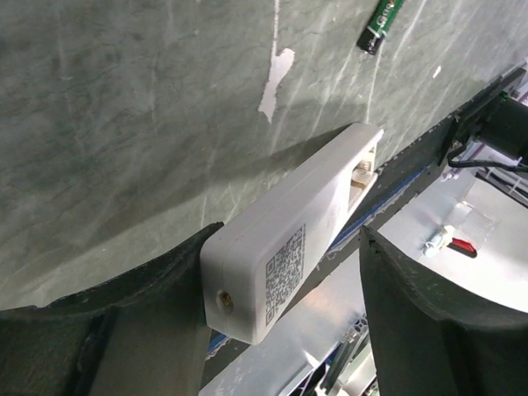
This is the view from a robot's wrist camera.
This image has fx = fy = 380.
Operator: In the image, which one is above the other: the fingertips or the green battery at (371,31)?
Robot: the green battery at (371,31)
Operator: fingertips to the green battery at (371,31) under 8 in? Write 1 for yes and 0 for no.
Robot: 1
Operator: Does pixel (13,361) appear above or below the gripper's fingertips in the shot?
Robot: below
